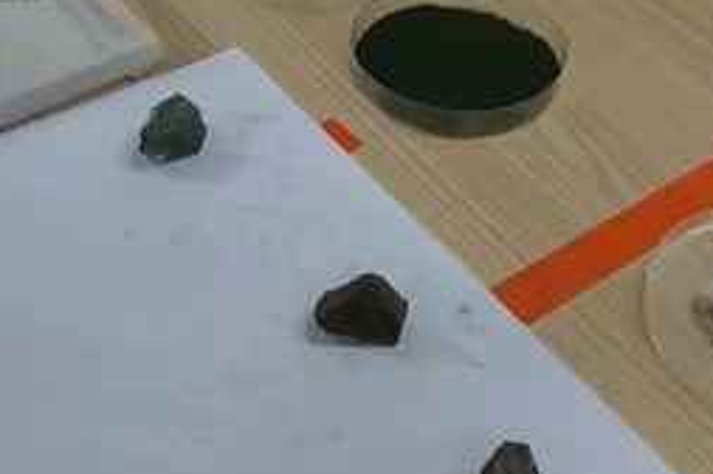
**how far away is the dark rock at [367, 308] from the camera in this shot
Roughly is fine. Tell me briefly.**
Its depth is about 0.35m.

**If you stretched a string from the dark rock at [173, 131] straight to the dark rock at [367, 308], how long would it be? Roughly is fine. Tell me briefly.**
0.11m or so.

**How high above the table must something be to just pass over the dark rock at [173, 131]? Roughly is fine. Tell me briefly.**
Its top is 0.02m up.

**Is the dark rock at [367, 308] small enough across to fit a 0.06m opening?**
yes

